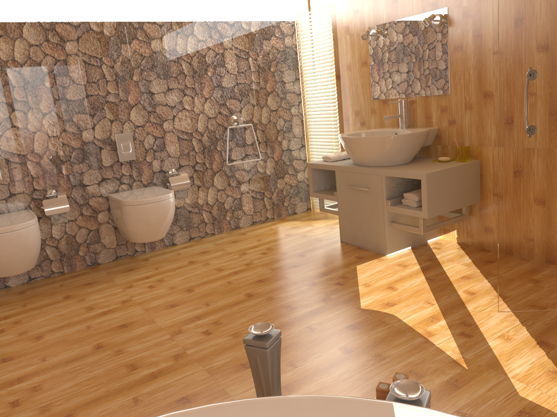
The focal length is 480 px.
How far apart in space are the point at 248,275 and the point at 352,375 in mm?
1305

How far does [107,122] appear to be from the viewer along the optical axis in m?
3.46

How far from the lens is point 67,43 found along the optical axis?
3.25 m

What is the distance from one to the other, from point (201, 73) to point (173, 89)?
28 cm

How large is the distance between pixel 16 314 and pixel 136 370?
1192 millimetres

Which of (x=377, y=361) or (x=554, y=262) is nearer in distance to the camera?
(x=377, y=361)

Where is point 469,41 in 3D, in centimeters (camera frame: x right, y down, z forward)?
(114, -100, 289)

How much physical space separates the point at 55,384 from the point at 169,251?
70.2 inches

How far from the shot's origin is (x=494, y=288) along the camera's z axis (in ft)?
8.18

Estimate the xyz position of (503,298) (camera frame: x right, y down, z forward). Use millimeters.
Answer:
(1012, 407, 2169)

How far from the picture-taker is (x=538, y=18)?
1.89 metres

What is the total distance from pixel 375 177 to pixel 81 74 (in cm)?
212

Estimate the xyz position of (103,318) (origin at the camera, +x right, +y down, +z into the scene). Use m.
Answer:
(-0.95, 0.60, 2.62)

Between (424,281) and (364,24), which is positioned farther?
(364,24)

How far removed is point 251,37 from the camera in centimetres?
398

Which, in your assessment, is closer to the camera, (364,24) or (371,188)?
(371,188)

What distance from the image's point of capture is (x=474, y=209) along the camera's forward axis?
10.2 feet

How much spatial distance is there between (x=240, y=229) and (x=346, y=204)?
1146 mm

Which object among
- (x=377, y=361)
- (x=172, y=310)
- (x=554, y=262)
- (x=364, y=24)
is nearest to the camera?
(x=377, y=361)

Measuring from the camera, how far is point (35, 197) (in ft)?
10.7

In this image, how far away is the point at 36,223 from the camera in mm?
2912

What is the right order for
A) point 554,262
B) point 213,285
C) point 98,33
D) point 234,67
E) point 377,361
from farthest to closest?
point 234,67, point 98,33, point 213,285, point 554,262, point 377,361

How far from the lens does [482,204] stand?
9.97 ft
